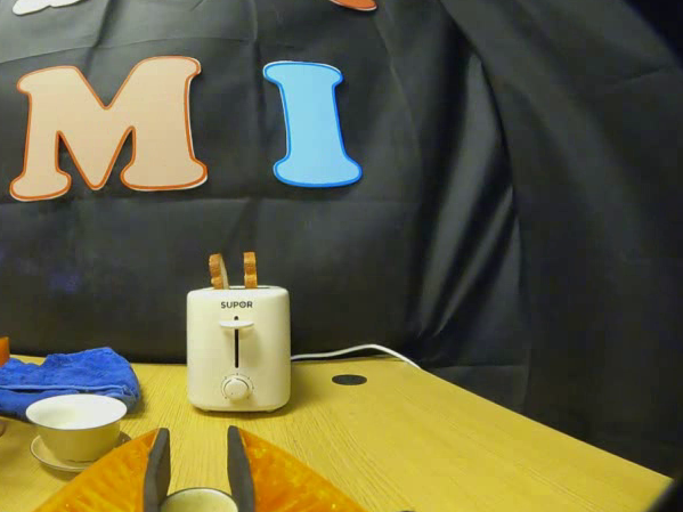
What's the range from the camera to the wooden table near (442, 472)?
259 mm
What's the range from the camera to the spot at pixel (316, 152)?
656 mm
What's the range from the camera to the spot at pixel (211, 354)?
382 mm
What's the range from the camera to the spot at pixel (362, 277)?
674 mm
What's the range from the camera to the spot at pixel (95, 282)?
536 mm
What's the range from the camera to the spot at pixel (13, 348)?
486 mm
